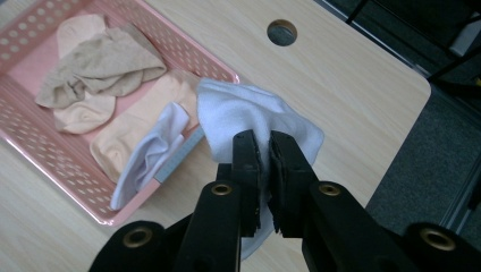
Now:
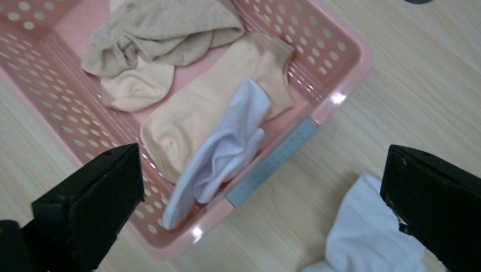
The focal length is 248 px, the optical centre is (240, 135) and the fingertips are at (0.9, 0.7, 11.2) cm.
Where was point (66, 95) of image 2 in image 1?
[24, 124]
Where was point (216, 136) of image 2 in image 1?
[146, 139]
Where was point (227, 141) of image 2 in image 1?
[155, 143]
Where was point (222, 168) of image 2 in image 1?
[154, 163]
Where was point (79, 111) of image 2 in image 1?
[37, 135]
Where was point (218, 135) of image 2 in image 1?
[147, 138]
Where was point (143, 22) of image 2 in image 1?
[88, 65]
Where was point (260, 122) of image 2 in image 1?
[181, 131]
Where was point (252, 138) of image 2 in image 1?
[174, 141]
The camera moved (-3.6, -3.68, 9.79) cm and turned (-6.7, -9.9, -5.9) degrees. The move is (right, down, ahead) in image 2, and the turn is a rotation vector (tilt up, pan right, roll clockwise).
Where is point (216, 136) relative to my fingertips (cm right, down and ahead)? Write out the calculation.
In image 1: (146, 139)
Lens distortion: small
With the camera's turn undone = (146, 139) rotated by (6.7, 9.9, 5.9) degrees = (193, 103)
Parallax in y = 103 − 136 = -33 px
Pixels from centre = 103 − 135 = -32 px
Depth = (focal length × move down − pixels from centre × move ahead) / parallax = (248 × (-3.68) − (-32) × 9.79) / (-33) = (-912.64 − (-313.28)) / (-33) = -599.36 / (-33) = 18.2 cm
Right of the camera = (x − centre x) × depth / focal length = (216 − 240) × 18.2 / 248 = -1.8 cm
Down from the camera = (y − centre y) × depth / focal length = (136 − 135) × 18.2 / 248 = 0.1 cm
Offset = (right, down, depth) − fingertips = (-1.8, 0.1, 18.2) − (0.9, 0.7, 11.2) = (-2.7, -0.6, 7.0) cm
If I closed now, would that point be between the fingertips? no
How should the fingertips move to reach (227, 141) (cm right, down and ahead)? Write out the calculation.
In image 1: (155, 143)
Lens distortion: small
With the camera's turn undone = (155, 143) rotated by (6.7, 9.9, 5.9) degrees = (201, 108)
Parallax in y = 108 − 141 = -33 px
Pixels from centre = 108 − 135 = -27 px
Depth = (focal length × move down − pixels from centre × move ahead) / parallax = (248 × (-3.68) − (-27) × 9.79) / (-33) = (-912.64 − (-264.33)) / (-33) = -648.31 / (-33) = 19.6 cm
Right of the camera = (x − centre x) × depth / focal length = (227 − 240) × 19.6 / 248 = -1.0 cm
Down from the camera = (y − centre y) × depth / focal length = (141 − 135) × 19.6 / 248 = 0.5 cm
Offset = (right, down, depth) − fingertips = (-1.0, 0.5, 19.6) − (0.9, 0.7, 11.2) = (-1.9, -0.2, 8.4) cm
If I closed now, would that point be between the fingertips? no
